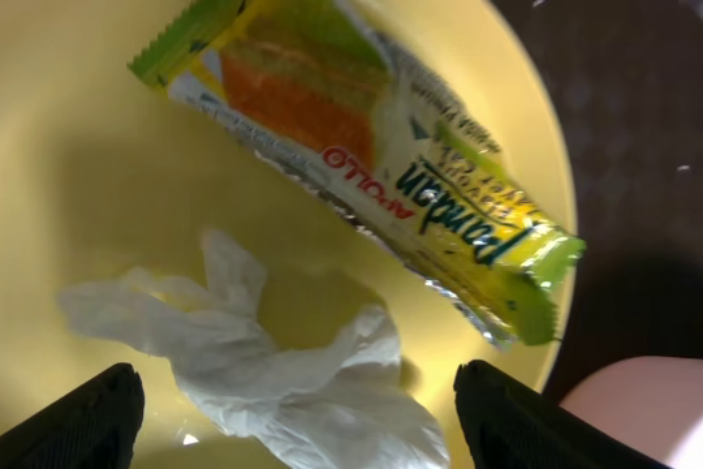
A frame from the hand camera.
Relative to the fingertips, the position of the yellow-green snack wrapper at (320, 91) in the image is higher.
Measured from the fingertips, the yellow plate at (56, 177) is 8.4 centimetres away.
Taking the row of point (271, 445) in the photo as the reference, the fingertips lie above it.
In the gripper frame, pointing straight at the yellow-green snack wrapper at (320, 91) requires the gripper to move up.
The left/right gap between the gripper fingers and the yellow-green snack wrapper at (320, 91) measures 0.8 centimetres to the right.
